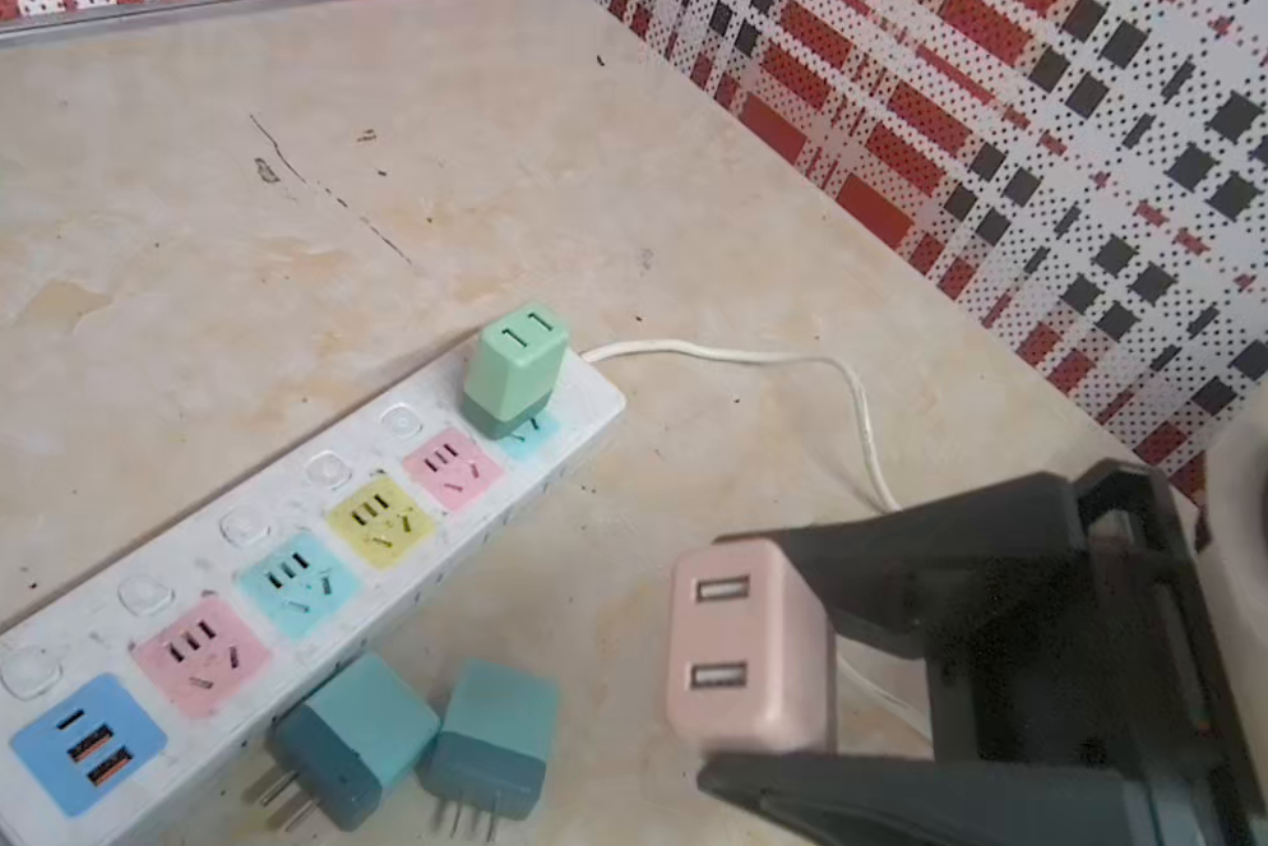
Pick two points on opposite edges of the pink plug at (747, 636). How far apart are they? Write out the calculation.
Real span ≈ 4.1 cm
Edges: (746, 539), (750, 751)
Span in the image = sqrt((750 - 746)^2 + (751 - 539)^2) = 212 px
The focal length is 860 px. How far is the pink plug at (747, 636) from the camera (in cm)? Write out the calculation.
Depth = focal length * real span / span in the image = 860 * 4.1 / 212 = 16.6 cm
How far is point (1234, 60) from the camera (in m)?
0.52
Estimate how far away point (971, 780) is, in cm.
16.5
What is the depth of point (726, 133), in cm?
67.8
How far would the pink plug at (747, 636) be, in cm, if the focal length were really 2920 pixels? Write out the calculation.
Depth = focal length * real span / span in the image = 2920 * 4.1 / 212 = 56.5 cm
